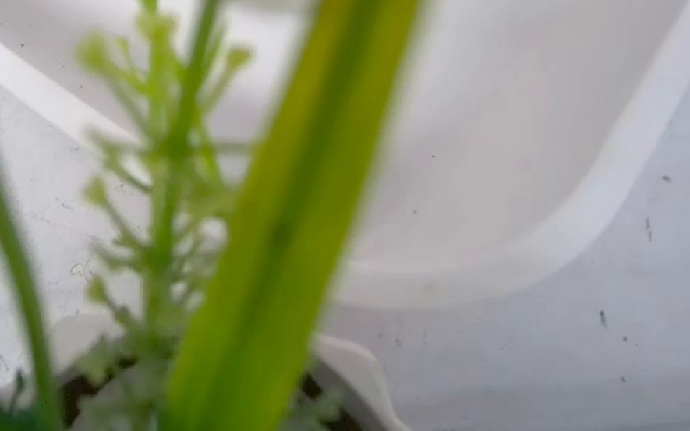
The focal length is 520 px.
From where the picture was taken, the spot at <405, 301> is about 0.11 m away.
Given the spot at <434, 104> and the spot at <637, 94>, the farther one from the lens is the spot at <434, 104>.
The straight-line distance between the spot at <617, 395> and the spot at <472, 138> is 0.08 m.
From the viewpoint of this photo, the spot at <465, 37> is 0.21 m away.
